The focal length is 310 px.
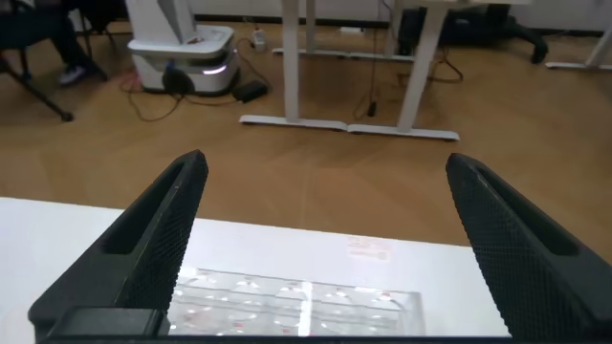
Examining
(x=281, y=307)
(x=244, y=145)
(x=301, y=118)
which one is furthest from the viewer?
(x=301, y=118)

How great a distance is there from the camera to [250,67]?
88.19 inches

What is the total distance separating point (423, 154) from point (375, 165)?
0.276 metres

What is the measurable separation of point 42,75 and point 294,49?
75.31 inches

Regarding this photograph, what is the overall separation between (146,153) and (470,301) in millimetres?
1584

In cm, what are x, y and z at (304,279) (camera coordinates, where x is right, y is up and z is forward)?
(0.1, -11.1, 33.1)

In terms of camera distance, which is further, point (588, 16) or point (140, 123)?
point (588, 16)

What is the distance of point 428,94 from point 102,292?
2.180 metres

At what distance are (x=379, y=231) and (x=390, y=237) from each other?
0.159ft

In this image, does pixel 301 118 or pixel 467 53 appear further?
pixel 467 53

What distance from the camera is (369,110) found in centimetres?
181.4

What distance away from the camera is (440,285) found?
0.324m

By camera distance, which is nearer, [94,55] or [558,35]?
[94,55]

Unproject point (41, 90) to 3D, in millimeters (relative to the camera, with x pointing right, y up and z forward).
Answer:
(-1704, 554, 1999)

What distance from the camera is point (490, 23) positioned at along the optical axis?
2446 millimetres

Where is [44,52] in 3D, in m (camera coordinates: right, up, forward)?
(-2.035, 0.970, 2.414)

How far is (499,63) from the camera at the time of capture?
232.1 cm

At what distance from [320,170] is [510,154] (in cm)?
99.1

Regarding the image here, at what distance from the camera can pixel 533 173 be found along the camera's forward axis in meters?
1.482

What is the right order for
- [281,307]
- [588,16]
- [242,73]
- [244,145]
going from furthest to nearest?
1. [588,16]
2. [242,73]
3. [244,145]
4. [281,307]

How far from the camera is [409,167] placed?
1495 mm

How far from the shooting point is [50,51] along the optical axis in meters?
2.430

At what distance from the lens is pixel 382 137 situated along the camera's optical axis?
1.667 m
